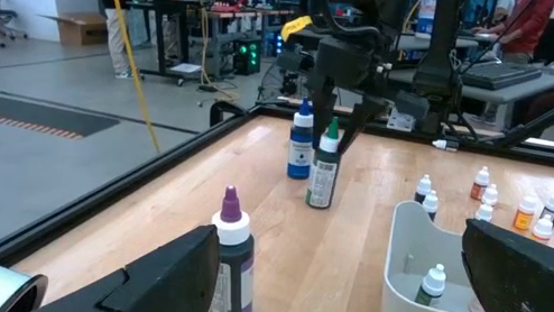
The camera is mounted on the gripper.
[request] Distance to the surface at (496, 135) exceeds distance to the surface at (132, 235) by how much?
[reply] The surface at (496, 135) sits 30.3 cm further back.
[request] Based on this photo, what's the distance between the surface at (132, 235) and the surface at (147, 291)?
[reply] They're about 34.0 cm apart.
[request] Which sits further from the lens, the surface at (116, 205) or the surface at (357, 186)?
[reply] The surface at (357, 186) is farther.
[request] Can you tell how far the surface at (147, 291) is from the camera?
[reply] Maybe 6.8 cm.
[request] I'd like to know which is nearer the camera: the surface at (539, 207) or the surface at (422, 170).
[reply] the surface at (539, 207)
[request] how far between the surface at (116, 205) and the surface at (496, 135)
[reply] Looks like 67.4 cm.
[request] how far the surface at (422, 170) from the surface at (357, 186)
[reply] Just about 13.9 cm.
